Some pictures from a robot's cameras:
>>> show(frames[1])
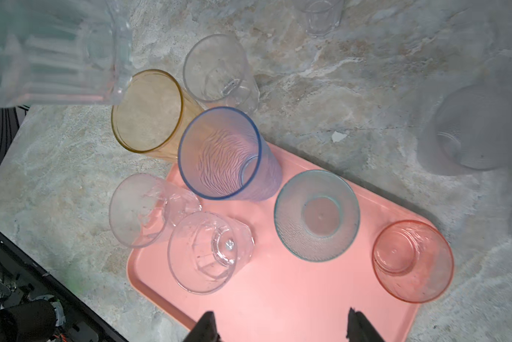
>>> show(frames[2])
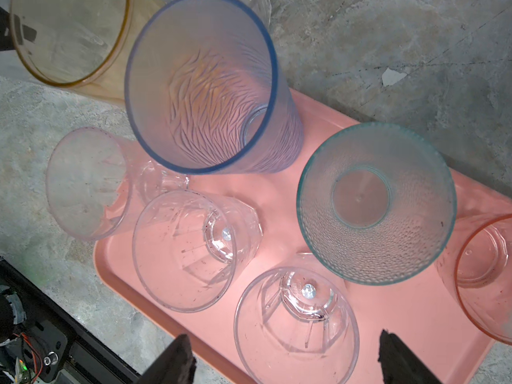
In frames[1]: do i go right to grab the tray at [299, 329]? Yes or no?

Yes

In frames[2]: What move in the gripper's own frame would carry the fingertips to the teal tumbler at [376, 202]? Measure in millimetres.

right: 49, up: 24, forward: 61

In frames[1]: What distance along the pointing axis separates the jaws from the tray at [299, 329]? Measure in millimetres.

153

